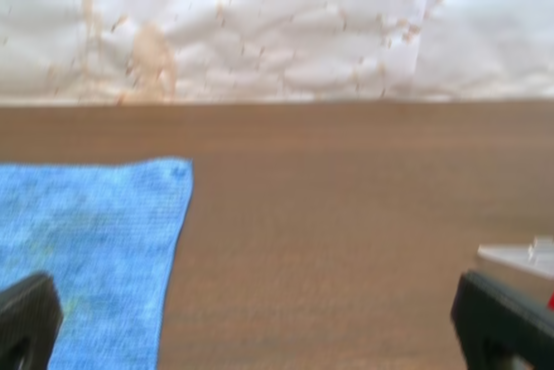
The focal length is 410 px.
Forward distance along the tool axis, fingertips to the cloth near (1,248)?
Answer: 185 millimetres
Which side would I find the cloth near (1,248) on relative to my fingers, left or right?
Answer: left
